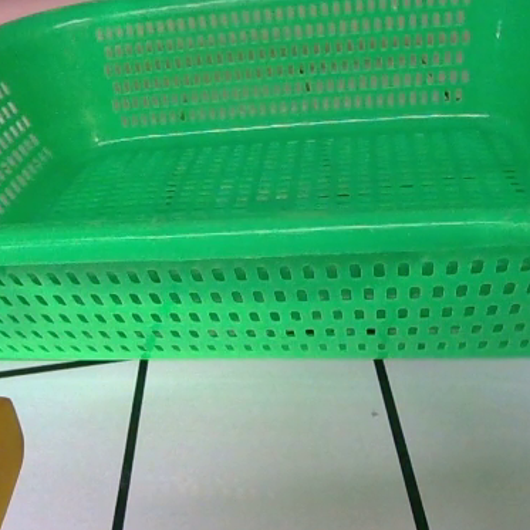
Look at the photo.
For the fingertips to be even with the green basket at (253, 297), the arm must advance 9 cm.
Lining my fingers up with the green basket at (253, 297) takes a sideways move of 1 cm to the left.
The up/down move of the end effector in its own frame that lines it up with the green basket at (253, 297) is 4 cm down.
